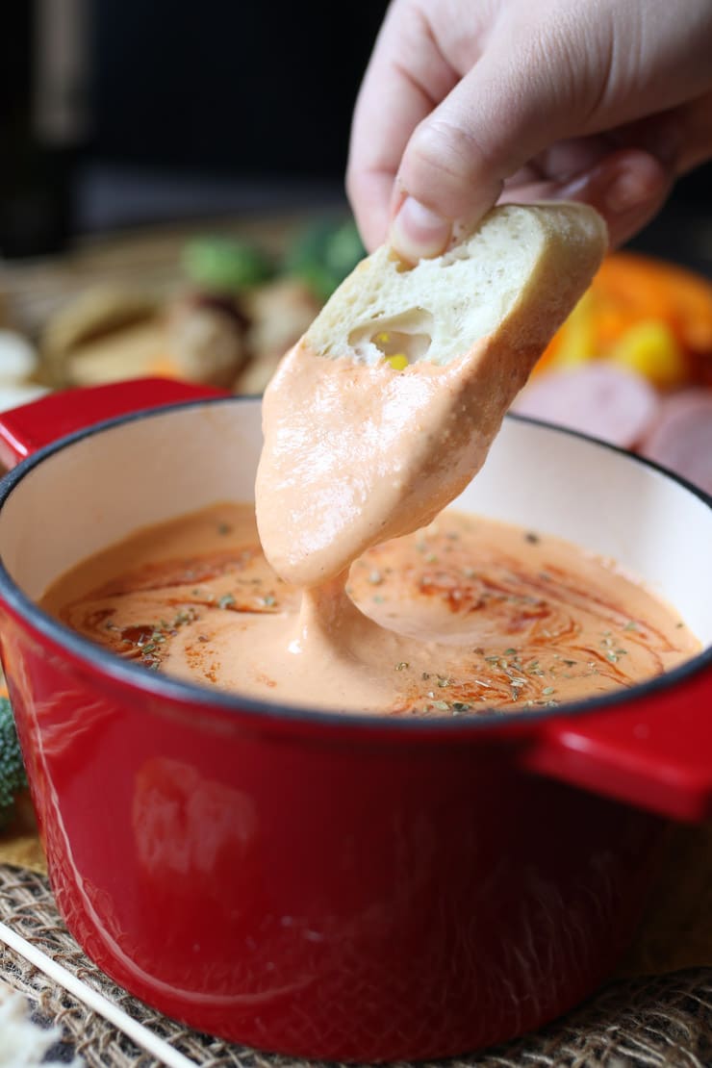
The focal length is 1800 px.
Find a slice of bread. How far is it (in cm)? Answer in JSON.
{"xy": [410, 382], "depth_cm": 32.2}
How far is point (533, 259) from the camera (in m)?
0.328
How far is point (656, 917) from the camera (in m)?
0.334
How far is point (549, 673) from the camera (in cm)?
33.5
